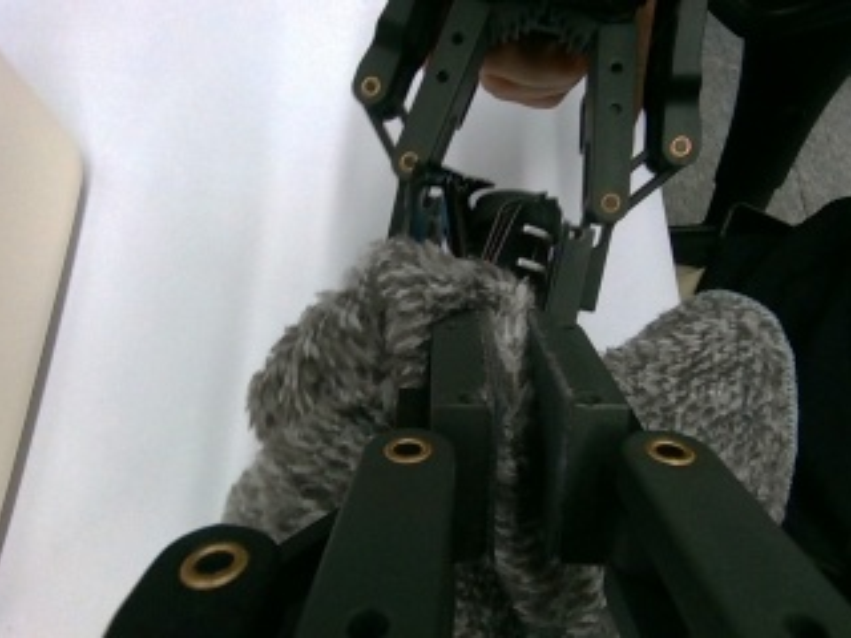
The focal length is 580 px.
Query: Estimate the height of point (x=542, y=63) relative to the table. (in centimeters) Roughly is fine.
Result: Its height is 10 cm.
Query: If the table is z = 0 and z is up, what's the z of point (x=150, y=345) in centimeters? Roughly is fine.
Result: It's 0 cm up.
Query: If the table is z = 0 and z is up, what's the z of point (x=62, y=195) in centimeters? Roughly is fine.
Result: Its height is 2 cm.
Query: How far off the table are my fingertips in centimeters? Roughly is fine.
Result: I'd estimate 14 cm.
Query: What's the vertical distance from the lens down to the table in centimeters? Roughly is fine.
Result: The camera is at 25 cm.
